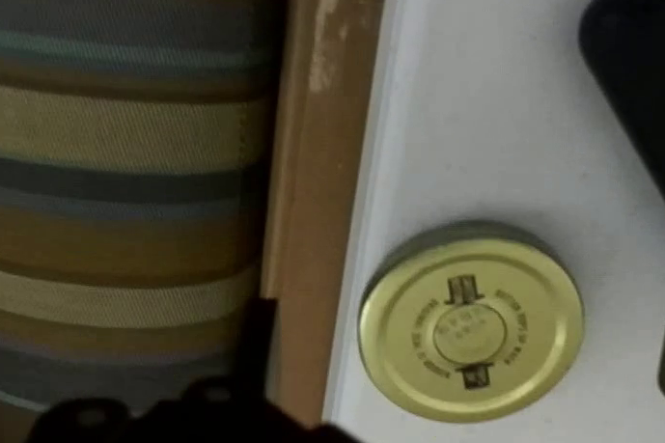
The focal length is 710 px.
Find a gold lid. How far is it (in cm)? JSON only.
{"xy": [470, 328], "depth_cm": 21.0}
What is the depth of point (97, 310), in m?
0.268
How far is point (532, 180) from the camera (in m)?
0.199
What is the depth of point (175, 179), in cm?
24.9
